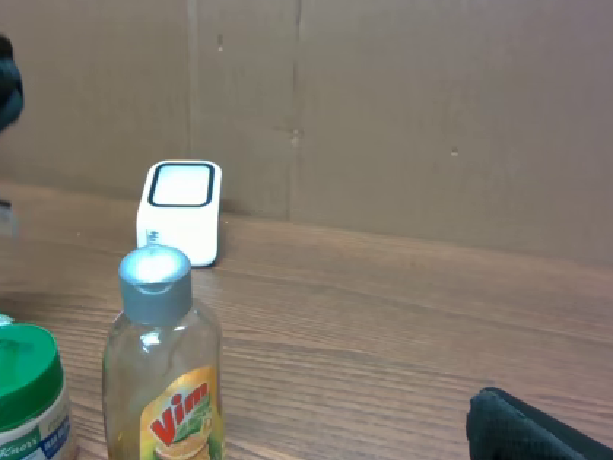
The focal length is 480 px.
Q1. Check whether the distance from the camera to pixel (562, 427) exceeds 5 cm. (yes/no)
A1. yes

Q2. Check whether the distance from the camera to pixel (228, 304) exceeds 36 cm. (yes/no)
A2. yes

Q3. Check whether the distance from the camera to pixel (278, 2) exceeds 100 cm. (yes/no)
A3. no

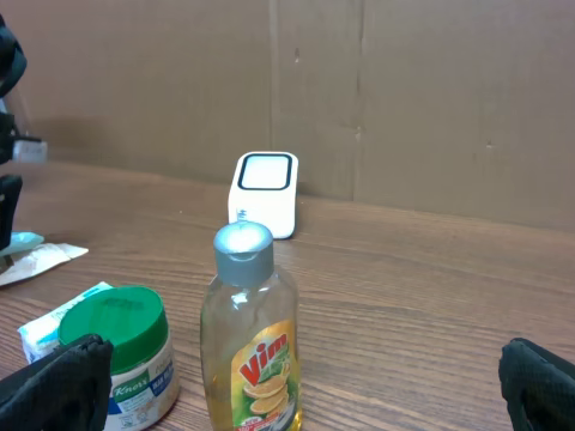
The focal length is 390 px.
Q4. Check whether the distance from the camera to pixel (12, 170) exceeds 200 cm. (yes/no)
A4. no

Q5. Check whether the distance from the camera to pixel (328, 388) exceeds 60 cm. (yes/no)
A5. no

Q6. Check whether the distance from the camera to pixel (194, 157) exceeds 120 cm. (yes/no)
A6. no

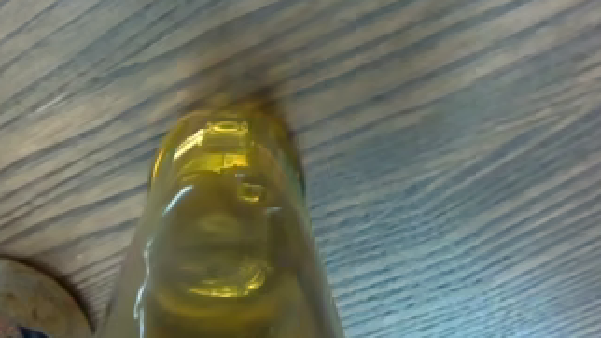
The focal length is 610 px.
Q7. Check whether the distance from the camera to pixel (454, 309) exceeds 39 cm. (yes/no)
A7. no

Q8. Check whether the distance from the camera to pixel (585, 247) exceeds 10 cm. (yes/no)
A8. yes

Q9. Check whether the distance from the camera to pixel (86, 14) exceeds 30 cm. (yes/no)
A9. no

